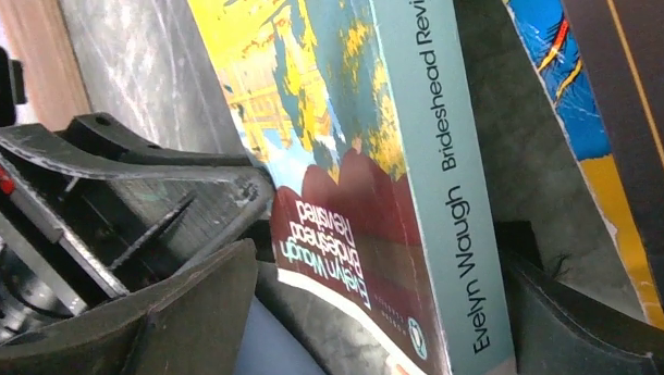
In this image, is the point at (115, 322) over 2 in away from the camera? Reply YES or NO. YES.
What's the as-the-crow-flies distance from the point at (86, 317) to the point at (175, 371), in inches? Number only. 0.8
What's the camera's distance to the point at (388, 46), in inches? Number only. 3.6
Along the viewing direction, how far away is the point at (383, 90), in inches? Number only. 3.7
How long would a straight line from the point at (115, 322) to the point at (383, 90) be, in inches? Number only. 2.6
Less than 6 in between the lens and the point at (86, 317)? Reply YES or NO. YES.
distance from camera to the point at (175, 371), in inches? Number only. 3.8
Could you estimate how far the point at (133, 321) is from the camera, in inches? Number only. 3.4
